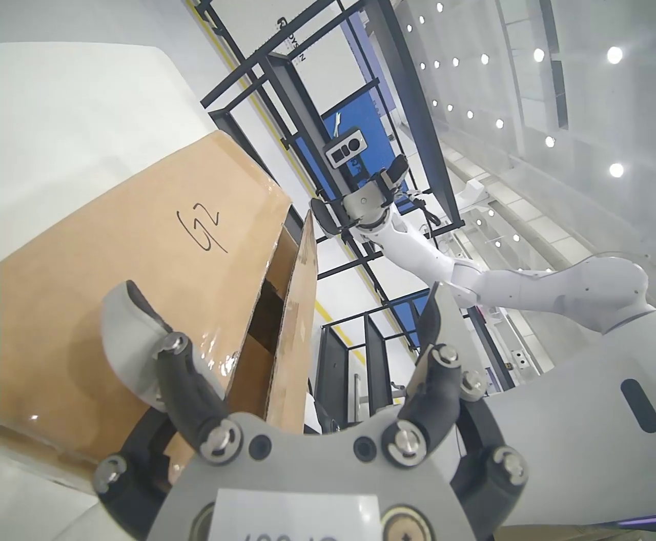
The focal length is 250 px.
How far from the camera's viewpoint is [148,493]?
61 millimetres

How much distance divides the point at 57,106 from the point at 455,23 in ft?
23.02

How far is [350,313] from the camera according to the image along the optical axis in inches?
103.46

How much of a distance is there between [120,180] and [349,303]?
2.52 meters

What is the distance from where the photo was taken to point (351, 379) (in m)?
2.00

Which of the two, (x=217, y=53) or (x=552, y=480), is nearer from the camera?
(x=552, y=480)

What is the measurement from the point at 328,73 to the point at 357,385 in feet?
9.69

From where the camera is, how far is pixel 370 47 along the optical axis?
219.6cm

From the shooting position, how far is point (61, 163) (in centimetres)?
25.7

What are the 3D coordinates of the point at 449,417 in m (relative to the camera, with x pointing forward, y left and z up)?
(0.064, -0.037, -0.038)

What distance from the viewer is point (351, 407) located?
5.963ft

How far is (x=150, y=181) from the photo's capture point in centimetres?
17.2

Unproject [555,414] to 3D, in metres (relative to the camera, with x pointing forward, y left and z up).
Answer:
(0.340, -0.368, -0.212)

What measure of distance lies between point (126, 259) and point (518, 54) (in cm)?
665.1

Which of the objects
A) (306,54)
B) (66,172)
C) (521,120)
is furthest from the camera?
(521,120)

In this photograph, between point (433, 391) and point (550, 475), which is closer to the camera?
point (433, 391)

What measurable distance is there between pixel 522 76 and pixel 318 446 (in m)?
6.73

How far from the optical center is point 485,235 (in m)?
5.24

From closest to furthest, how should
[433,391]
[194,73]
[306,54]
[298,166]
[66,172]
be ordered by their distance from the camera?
[433,391] → [66,172] → [194,73] → [306,54] → [298,166]

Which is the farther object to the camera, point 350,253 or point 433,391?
point 350,253

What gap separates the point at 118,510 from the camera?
0.06 metres

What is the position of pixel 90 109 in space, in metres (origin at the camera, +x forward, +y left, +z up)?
(0.307, 0.304, 0.227)

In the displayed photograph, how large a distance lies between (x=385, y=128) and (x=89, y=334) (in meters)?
3.19
